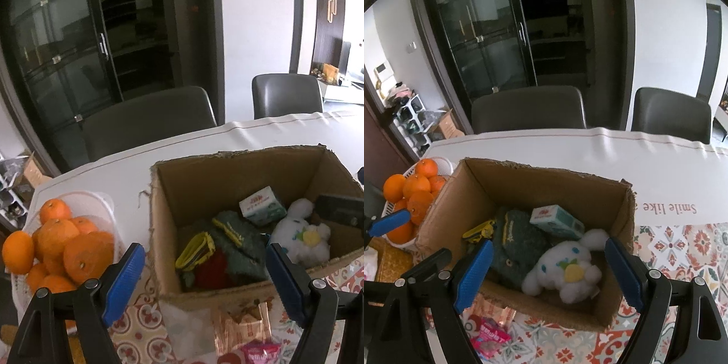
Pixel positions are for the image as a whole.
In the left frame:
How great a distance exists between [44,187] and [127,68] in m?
2.669

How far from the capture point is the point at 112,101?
4.025ft

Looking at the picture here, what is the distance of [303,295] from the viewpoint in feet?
0.186

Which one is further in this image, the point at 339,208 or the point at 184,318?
the point at 184,318

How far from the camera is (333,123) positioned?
490mm

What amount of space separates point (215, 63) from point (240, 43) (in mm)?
231

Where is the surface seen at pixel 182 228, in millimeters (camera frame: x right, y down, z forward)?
(0, 76, 307)

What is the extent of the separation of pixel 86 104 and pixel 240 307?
1448 mm

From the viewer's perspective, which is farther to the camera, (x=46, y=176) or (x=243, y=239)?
(x=46, y=176)

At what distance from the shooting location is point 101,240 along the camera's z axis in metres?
0.222

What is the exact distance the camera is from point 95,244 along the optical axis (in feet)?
0.684

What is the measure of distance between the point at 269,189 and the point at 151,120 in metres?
0.367

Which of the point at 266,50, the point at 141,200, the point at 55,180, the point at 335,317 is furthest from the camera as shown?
the point at 266,50

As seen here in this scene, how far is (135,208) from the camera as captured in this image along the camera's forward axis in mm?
369

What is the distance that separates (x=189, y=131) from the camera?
0.517 m

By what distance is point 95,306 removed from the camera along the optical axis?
0.061m

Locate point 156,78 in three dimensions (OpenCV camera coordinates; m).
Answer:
(-0.423, -1.580, 2.603)
